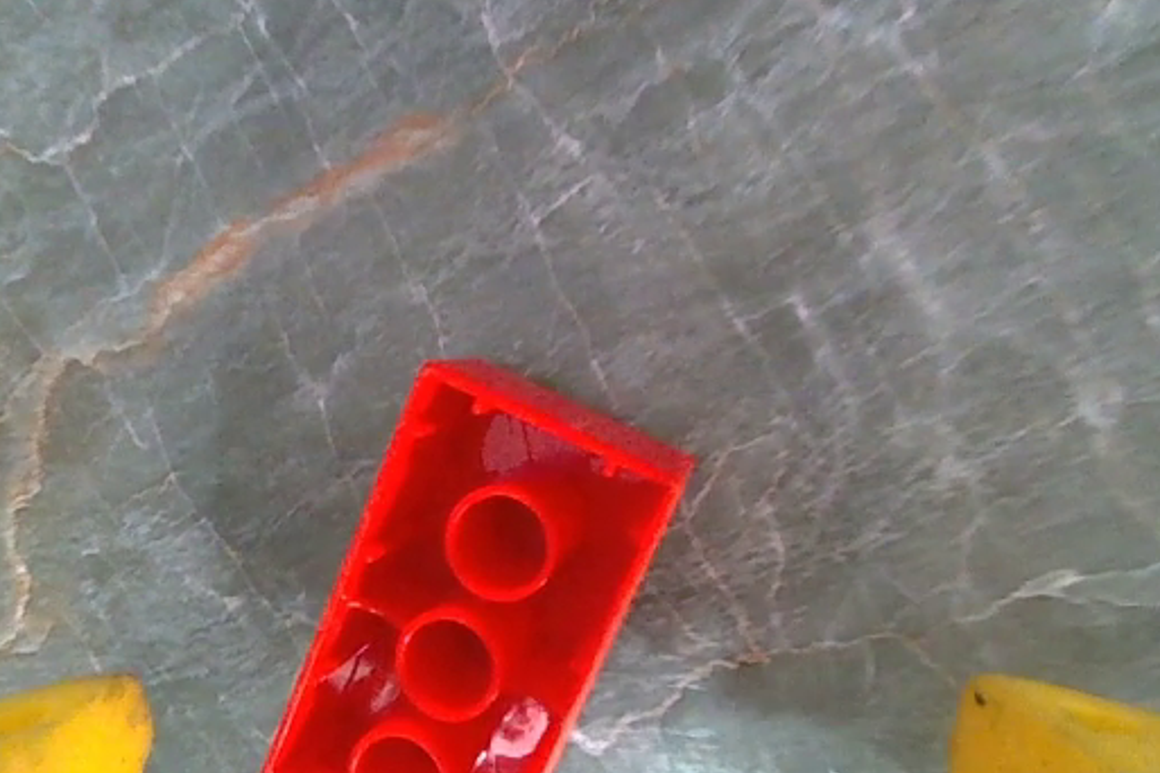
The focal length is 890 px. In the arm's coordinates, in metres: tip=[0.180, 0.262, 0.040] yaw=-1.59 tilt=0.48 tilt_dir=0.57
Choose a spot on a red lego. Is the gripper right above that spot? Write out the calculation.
Red lego: at (518, 514)
Going straight down, the gripper lands at: (574, 689)
Offset right in the picture ≈ -0.008 m
Offset up in the picture ≈ 0.019 m
Picture right, in the arm's axes = (cos(yaw), sin(yaw)) = (cos(-1.59), sin(-1.59)) = (-0.019, -1.000)
Picture up, in the arm's axes = (-sin(yaw), cos(yaw)) = (1.000, -0.019)
Move = offset right × picture right + offset up × picture up = -0.008 × (-0.019, -1.000) + 0.019 × (1.000, -0.019) = (0.019, 0.008) m
Goal = tip + move = (0.180, 0.262) + (0.019, 0.008) = (0.199, 0.270) m
Length of the move = √(0.019² + 0.008²) = 0.021 m
Lined up (within 0.02 m)? 0.021 ≥ 0.02, so no
